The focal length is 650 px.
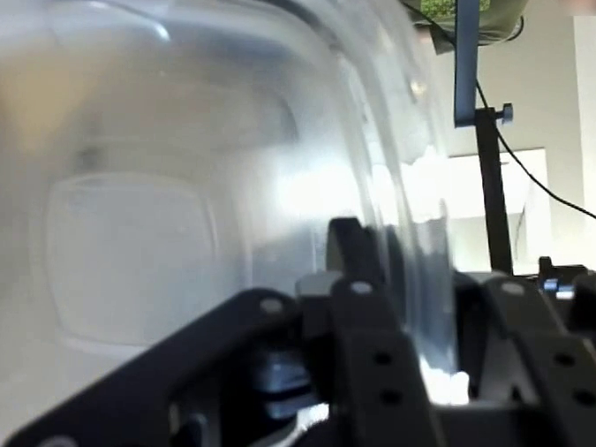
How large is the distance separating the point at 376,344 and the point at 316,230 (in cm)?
9.3

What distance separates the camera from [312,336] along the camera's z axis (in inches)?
4.84

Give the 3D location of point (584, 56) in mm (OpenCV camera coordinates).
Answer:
(1374, -803, 3197)

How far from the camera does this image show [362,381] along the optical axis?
94 millimetres

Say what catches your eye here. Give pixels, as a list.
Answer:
- tub (128,91)

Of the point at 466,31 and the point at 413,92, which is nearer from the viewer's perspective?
the point at 413,92

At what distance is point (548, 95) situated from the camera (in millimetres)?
3317

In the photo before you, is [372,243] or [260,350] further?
[372,243]

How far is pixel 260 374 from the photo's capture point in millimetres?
121

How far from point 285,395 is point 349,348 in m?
0.029

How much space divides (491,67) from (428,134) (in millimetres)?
3350

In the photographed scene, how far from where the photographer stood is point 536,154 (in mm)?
3431

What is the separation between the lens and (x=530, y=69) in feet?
10.748

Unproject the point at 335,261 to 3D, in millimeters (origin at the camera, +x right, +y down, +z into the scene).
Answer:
(9, 9, 153)

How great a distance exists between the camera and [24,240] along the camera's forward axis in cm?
21.4

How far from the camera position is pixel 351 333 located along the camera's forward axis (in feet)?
0.349

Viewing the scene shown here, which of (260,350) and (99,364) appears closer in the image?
(260,350)

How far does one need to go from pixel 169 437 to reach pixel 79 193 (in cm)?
13.6
